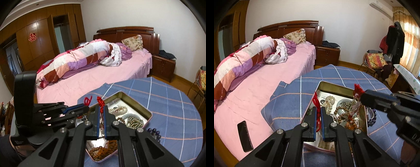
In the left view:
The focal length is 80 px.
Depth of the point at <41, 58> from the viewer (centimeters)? approximately 188.0 centimetres
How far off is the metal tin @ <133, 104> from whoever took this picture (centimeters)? approximately 24.9 centimetres
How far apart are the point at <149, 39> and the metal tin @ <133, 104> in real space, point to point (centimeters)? approximately 168.8 centimetres
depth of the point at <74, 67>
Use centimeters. approximately 84.7 centimetres
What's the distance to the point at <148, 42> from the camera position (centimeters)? approximately 122.6 centimetres
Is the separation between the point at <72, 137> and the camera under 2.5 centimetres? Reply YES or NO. NO
